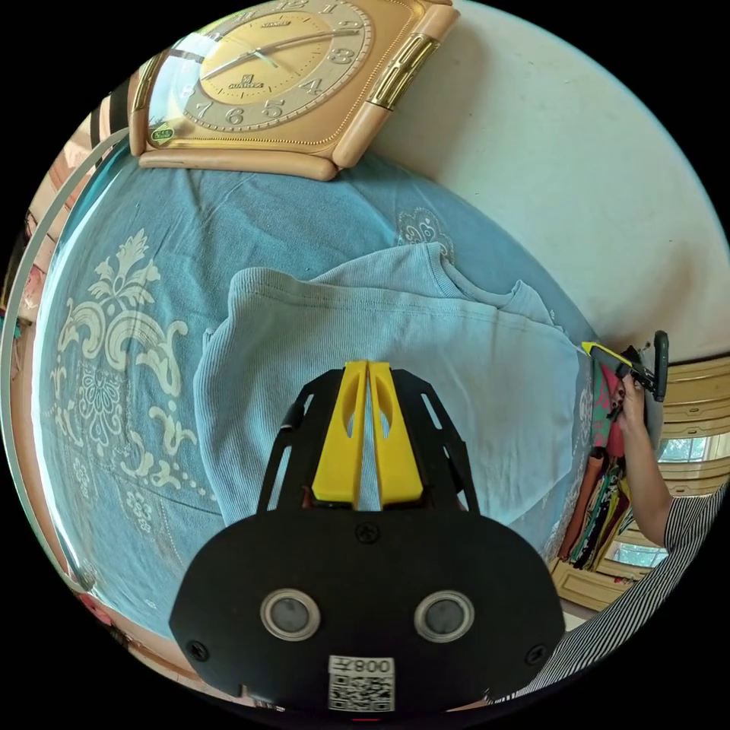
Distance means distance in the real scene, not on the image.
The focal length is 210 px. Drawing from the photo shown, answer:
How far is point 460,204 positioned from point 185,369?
72.2cm

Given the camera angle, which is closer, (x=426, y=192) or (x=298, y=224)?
(x=298, y=224)

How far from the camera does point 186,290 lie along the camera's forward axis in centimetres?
23.3

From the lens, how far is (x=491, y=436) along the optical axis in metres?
0.388

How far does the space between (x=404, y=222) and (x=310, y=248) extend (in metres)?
0.211

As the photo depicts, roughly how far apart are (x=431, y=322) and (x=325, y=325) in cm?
18.7

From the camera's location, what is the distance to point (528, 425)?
1.450 ft

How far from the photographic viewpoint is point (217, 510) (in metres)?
0.230

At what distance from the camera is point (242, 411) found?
23.7 centimetres

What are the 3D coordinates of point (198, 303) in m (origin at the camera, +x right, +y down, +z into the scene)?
(-0.246, -0.096, 0.241)

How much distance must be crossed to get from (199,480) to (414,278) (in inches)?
18.88

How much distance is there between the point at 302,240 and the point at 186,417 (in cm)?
32.2

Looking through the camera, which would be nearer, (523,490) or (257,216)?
(257,216)

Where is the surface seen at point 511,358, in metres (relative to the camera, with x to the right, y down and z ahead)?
(0.340, -0.027, 0.443)

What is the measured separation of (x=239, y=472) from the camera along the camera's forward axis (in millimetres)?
223

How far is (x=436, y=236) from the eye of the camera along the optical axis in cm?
40.5

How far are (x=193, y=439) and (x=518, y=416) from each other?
25.08 inches

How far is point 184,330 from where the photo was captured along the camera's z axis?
23.3 centimetres

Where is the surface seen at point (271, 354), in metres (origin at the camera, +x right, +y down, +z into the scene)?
(-0.128, -0.020, 0.261)

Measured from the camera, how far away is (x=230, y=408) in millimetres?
224

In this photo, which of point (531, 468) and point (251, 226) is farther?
point (531, 468)
